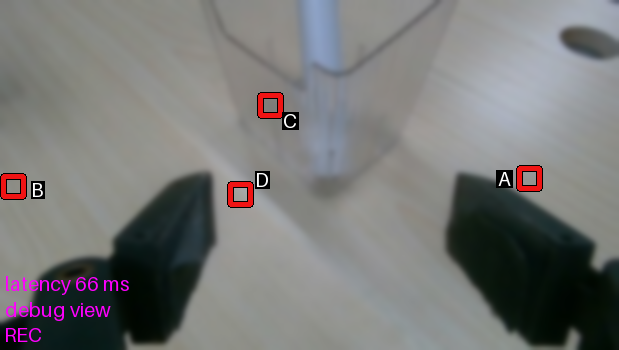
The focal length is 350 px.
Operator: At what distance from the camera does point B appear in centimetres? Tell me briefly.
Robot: Roughly 23.7 cm.
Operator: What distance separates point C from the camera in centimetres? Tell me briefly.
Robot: 20.2 cm or so.
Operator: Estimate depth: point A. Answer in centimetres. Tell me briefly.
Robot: Approximately 24.3 cm.
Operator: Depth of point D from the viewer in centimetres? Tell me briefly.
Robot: Looks like 23.4 cm.
